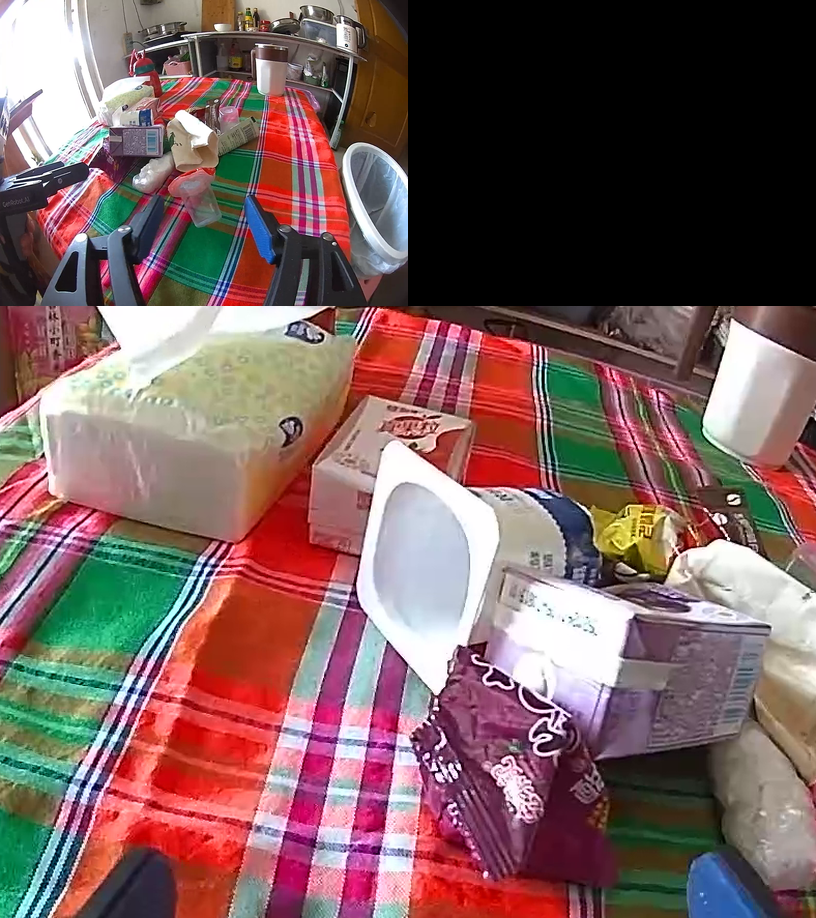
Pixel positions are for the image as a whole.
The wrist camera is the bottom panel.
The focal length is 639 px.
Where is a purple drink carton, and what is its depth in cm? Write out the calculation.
Position in the image: (636, 663)
Edge pixels: (599, 759), (636, 603)
Size in the image = √((636 - 599)² + (759 - 603)²) = 160 px
Physical size ≈ 3.8 cm
Distance = focal length · physical size / size in the image = 639 · 3.8 / 160 = 15.2 cm
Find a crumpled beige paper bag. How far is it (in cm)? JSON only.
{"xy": [802, 631], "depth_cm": 19.7}
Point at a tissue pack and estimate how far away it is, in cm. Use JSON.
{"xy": [201, 424], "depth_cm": 20.4}
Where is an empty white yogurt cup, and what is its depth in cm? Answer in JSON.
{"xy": [439, 559], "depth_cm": 18.6}
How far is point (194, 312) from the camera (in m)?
0.220
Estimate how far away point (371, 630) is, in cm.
21.6
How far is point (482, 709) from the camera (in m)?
0.144
